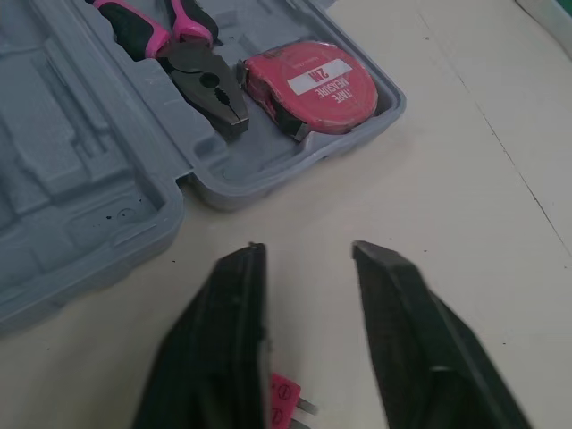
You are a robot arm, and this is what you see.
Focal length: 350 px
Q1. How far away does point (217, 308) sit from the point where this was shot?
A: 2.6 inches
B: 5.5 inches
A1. A

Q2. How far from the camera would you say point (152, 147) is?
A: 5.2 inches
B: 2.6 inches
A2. A

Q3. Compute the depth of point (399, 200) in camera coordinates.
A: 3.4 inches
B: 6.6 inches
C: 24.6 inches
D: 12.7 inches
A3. B

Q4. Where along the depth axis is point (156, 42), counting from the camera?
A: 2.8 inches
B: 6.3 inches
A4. B

